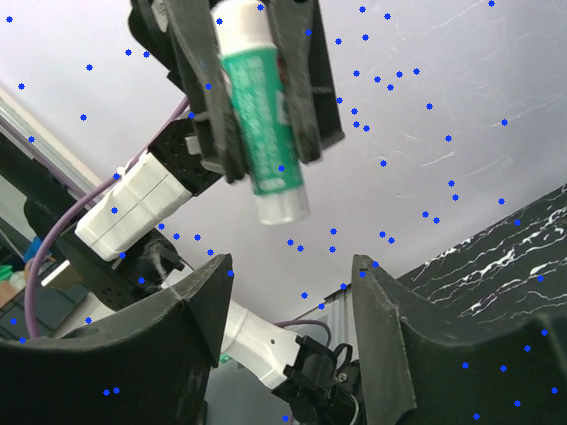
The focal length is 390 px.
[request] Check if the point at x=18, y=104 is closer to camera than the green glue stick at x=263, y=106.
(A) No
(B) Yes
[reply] A
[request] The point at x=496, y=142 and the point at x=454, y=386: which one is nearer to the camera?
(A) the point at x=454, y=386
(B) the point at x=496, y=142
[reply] A
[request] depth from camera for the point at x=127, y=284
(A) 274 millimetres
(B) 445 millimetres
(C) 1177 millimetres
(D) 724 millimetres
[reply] B
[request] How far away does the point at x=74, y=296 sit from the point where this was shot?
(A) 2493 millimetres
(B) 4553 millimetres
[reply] A
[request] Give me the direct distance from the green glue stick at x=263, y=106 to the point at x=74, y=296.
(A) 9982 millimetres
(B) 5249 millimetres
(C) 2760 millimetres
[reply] C
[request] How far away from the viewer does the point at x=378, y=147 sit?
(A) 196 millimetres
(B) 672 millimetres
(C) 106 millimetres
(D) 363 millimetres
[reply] B
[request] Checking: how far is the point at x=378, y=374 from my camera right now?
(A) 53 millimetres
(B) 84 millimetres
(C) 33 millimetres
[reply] B
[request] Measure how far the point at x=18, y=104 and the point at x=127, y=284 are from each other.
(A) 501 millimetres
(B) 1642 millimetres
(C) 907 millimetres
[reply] A
